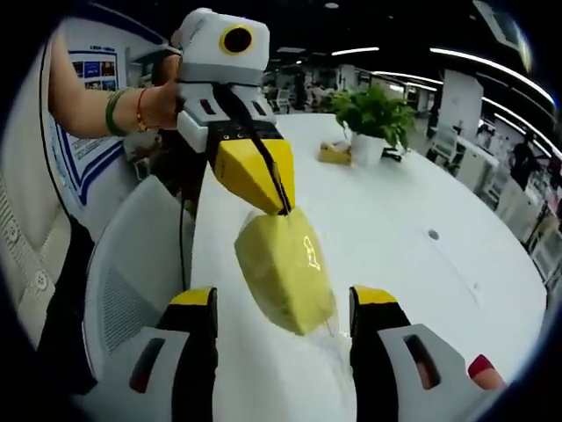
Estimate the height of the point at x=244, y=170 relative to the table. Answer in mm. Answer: 257 mm.
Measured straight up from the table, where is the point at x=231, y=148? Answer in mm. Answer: 266 mm.
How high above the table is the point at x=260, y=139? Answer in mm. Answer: 265 mm.
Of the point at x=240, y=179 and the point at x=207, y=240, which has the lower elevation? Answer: The point at x=207, y=240.
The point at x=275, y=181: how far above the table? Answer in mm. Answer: 247 mm.
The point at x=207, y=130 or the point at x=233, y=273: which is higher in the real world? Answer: The point at x=207, y=130.
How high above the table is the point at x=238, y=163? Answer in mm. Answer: 260 mm.
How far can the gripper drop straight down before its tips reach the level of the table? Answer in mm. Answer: 176 mm.
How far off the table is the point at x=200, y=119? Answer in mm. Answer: 282 mm.
